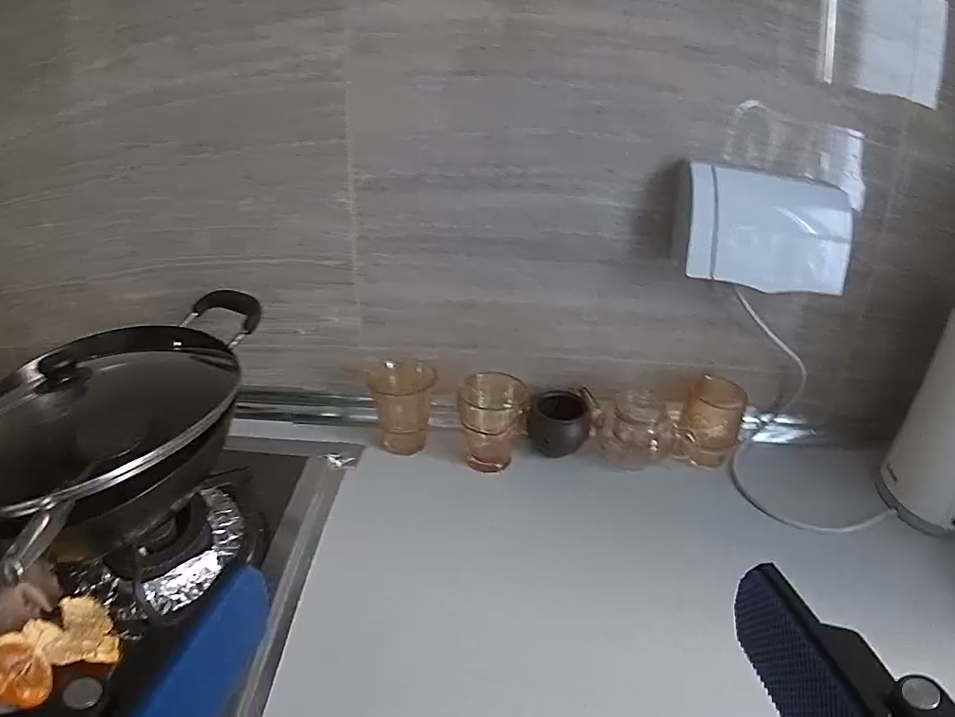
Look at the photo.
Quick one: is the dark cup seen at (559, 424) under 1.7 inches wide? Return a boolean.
false
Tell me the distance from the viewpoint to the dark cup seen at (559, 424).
around 62.4 centimeters
